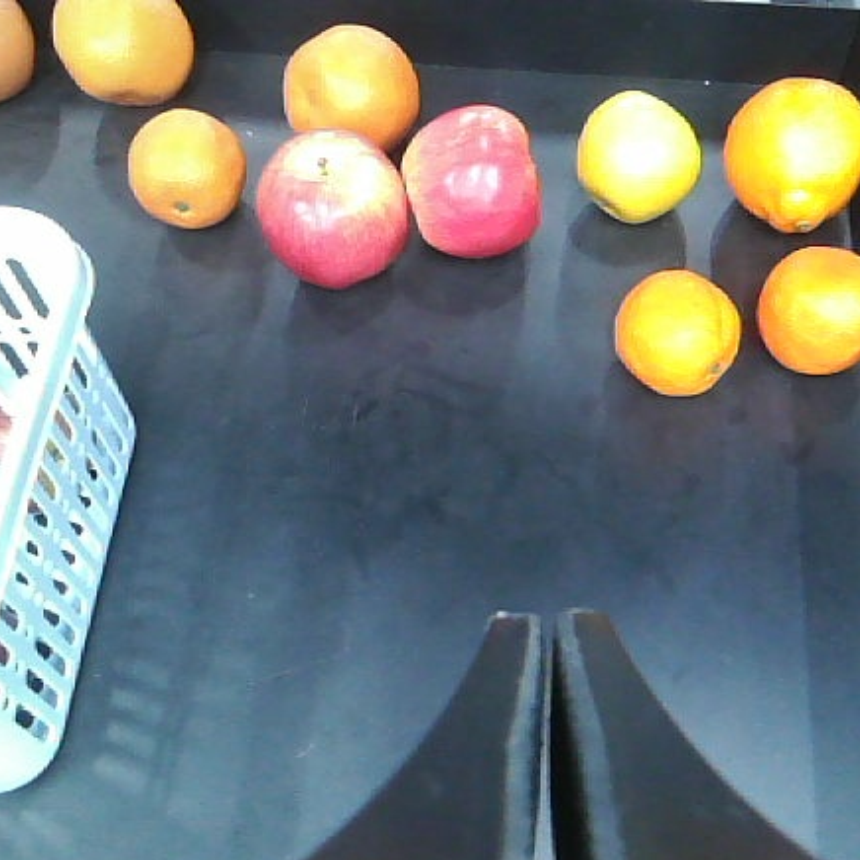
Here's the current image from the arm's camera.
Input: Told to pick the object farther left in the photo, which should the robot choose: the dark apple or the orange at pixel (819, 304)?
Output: The dark apple.
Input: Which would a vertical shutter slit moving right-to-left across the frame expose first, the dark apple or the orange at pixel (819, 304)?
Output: The orange.
